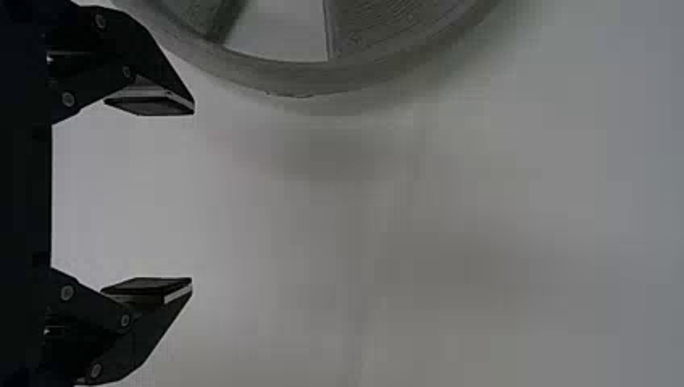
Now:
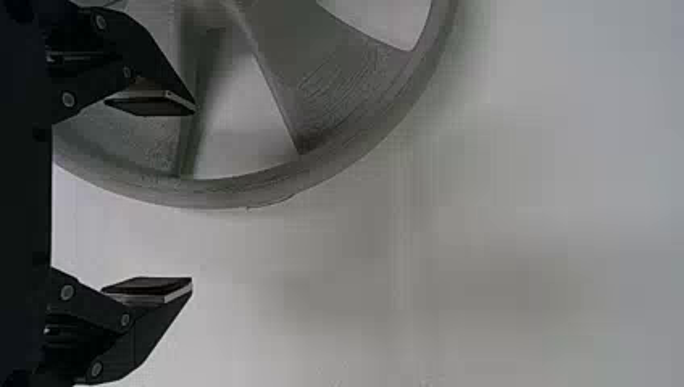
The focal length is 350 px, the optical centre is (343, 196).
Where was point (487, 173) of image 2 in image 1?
[494, 133]
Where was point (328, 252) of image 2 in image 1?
[328, 157]
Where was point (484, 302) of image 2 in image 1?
[448, 243]
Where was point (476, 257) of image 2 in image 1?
[456, 203]
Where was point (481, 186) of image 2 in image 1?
[484, 143]
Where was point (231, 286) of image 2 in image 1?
[233, 160]
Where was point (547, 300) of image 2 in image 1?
[500, 258]
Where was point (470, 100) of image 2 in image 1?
[506, 59]
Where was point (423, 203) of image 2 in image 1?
[427, 142]
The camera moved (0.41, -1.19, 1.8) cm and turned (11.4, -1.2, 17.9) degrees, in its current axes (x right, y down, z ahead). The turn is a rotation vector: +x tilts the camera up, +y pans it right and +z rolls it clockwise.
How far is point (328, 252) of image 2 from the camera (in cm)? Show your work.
Same point in image 1: (328, 157)
Lens distortion: small
With the camera's turn undone = (328, 157) rotated by (-11.4, 1.2, -17.9) degrees = (335, 231)
Disparity in y = 231 - 252 = -21 px
Pixels from centre = 231 - 196 = 35 px
Depth = (focal length × move down - pixels from centre × move ahead) / disparity = (350 × (-1.19) - 35 × 1.8) / (-21) = (-416.5 - 63) / (-21) = -479.5 / (-21) = 22.8 cm
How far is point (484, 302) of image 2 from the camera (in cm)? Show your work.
Same point in image 1: (448, 243)
Lens distortion: small
With the camera's turn undone = (448, 243) rotated by (-11.4, 1.2, -17.9) degrees = (481, 278)
Disparity in y = 278 - 302 = -24 px
Pixels from centre = 278 - 196 = 82 px
Depth = (focal length × move down - pixels from centre × move ahead) / disparity = (350 × (-1.19) - 82 × 1.8) / (-24) = (-416.5 - 147.6) / (-24) = -564.1 / (-24) = 23.5 cm
